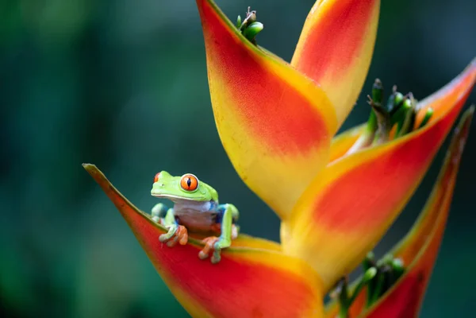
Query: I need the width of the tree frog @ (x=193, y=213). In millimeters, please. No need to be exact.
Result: 23 mm.
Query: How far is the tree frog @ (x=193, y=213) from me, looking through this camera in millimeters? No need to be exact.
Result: 273 mm.
